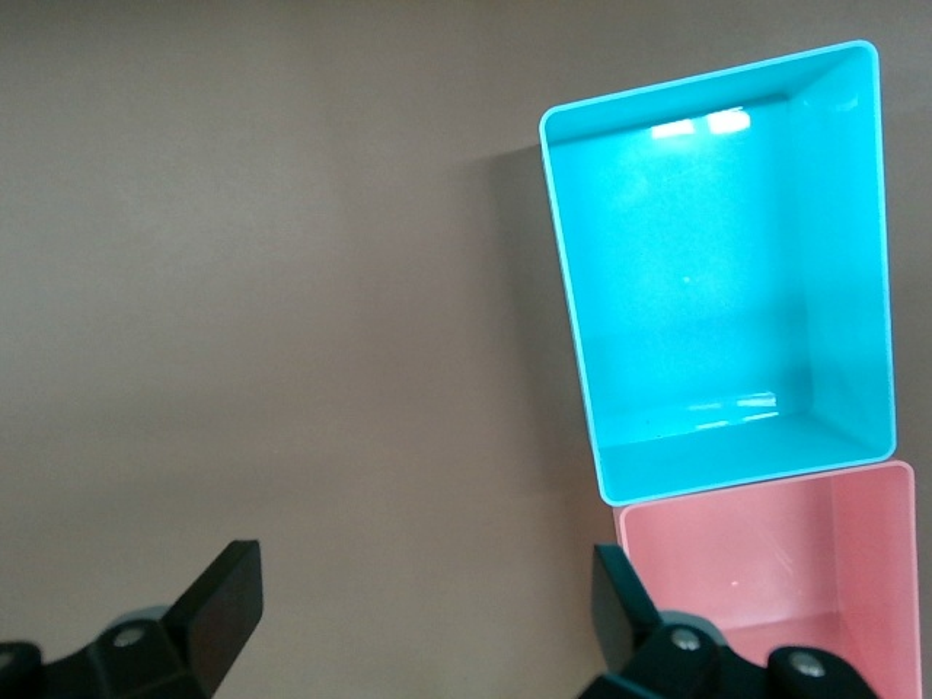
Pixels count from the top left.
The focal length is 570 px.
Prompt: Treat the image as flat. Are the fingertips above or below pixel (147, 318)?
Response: below

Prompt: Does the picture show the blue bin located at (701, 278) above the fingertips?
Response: yes

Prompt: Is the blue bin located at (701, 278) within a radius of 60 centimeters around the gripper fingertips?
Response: yes

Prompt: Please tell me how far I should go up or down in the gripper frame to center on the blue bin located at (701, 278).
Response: 8.5 centimeters up

